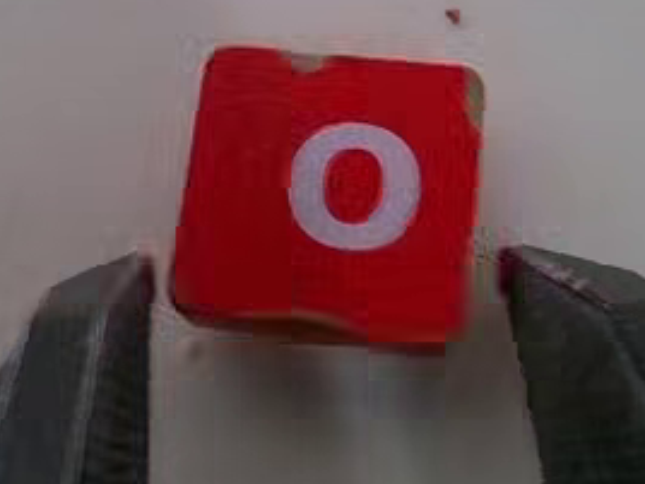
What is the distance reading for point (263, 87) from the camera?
10.6 centimetres

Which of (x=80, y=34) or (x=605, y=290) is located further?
(x=80, y=34)

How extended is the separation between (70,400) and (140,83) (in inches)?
2.31

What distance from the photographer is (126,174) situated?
11.7cm

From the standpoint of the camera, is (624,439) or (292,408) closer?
(624,439)

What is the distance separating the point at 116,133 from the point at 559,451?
0.06 m

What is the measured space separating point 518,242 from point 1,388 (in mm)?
61

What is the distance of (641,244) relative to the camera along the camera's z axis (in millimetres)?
110

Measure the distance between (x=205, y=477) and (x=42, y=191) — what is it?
4.1 cm

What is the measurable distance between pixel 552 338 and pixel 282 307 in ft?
0.09

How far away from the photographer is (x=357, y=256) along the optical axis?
100mm

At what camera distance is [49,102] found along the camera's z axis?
0.395ft

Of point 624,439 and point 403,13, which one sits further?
point 403,13

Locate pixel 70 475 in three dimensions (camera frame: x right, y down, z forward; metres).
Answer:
(-0.018, 0.016, 0.065)

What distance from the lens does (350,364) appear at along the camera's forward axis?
0.11m

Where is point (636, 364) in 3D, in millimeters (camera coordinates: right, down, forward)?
(24, 9, 76)

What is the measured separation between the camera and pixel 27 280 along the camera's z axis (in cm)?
11.5

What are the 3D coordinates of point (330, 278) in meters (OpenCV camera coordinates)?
(0.001, 0.004, 0.099)

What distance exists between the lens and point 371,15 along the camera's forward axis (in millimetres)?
120

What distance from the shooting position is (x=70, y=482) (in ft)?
0.21

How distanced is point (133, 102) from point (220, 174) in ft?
0.07
